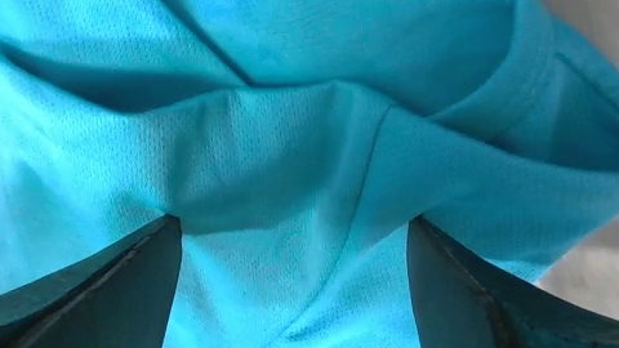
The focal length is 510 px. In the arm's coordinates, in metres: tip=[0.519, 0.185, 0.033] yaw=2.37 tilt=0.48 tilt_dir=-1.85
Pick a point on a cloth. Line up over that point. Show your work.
Cloth: at (357, 76)
Going straight down, the gripper lands at: (294, 220)
Offset right in the picture ≈ 0.017 m
Offset up in the picture ≈ 0.044 m
Picture right, in the arm's axes = (cos(yaw), sin(yaw)) = (cos(2.37), sin(2.37)) = (-0.717, 0.697)
Picture up, in the arm's axes = (-sin(yaw), cos(yaw)) = (-0.697, -0.717)
Move = offset right * picture right + offset up * picture up = 0.017 * (-0.717, 0.697) + 0.044 * (-0.697, -0.717) = (-0.043, -0.020) m
Goal = tip + move = (0.519, 0.185) + (-0.043, -0.020) = (0.476, 0.165) m
Length of the move = sqrt((-0.043)^2 + (-0.020)^2) = 0.047 m
Already lined up (within 0.02 m)? 0.047 >= 0.02, so no
